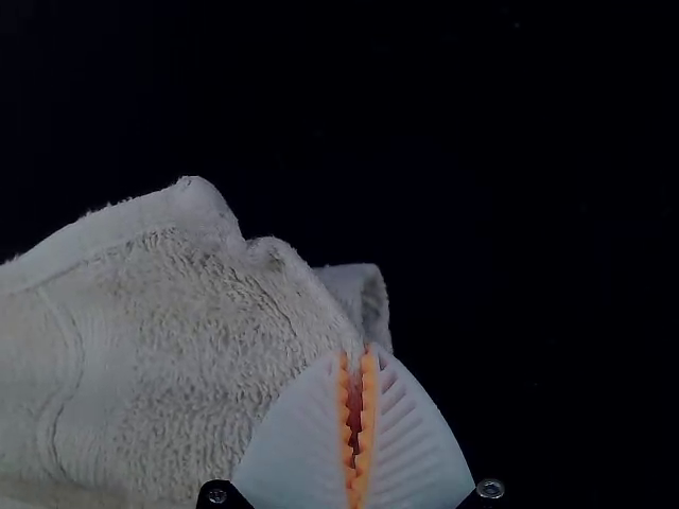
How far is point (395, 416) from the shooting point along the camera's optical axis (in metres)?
0.10

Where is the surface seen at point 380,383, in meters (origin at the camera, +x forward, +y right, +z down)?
(0.112, 0.006, 0.023)

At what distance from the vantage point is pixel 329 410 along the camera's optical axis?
107 mm

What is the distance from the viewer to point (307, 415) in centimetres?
10.6

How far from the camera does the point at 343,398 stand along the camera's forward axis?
111 millimetres

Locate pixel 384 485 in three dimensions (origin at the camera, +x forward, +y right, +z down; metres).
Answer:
(0.092, 0.006, 0.037)

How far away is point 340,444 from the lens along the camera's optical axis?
0.10 meters

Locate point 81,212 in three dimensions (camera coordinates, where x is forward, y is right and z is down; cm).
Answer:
(22.3, -11.2, -2.2)

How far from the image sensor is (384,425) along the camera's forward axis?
10.3 cm

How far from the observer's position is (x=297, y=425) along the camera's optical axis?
10.4 centimetres

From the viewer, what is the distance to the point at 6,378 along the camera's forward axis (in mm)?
154

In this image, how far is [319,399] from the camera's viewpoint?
0.11 meters

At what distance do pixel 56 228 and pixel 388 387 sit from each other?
180 millimetres

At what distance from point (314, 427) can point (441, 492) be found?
2.7cm
